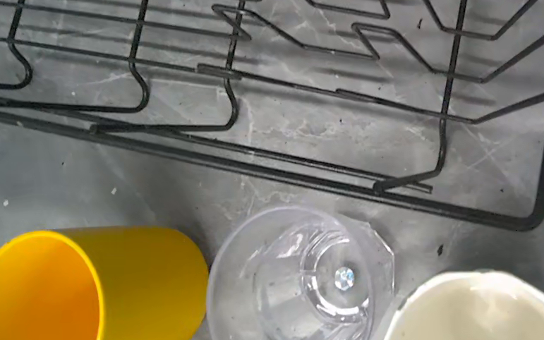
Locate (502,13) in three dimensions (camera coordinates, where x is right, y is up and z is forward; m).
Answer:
(0.147, 0.094, 0.273)

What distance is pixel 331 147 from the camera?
1.048 feet

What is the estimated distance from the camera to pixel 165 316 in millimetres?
302

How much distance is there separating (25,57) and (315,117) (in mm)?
252

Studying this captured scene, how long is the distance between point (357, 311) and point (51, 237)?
171 millimetres

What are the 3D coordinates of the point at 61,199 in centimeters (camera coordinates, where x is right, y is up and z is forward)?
(-14.8, -1.9, 41.5)

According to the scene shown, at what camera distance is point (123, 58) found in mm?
393

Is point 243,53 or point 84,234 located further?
point 243,53

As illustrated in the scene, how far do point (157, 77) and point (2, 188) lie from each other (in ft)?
0.500

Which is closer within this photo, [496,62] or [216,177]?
[496,62]

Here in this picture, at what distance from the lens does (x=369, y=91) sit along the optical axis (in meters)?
0.309

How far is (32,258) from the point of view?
30.7cm

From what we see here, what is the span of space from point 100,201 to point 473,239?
27.3 centimetres

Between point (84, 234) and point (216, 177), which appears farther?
point (216, 177)

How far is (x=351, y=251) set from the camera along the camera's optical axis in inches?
12.07

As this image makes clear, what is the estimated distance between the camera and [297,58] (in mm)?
334

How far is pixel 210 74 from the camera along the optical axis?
0.360 meters

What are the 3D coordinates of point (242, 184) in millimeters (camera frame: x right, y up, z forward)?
(-15, -9, 348)

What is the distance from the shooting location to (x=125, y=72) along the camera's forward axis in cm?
39.8

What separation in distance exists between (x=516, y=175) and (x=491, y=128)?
0.032m

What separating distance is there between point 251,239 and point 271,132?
0.100m
